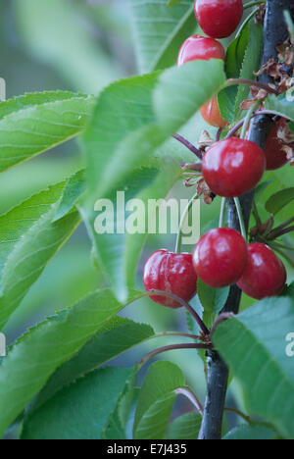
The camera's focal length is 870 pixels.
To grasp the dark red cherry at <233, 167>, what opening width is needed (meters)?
0.021 meters
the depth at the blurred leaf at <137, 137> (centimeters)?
25.2 centimeters
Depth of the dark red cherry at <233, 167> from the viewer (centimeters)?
28.7 centimeters
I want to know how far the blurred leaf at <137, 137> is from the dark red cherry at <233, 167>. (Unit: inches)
1.9 inches
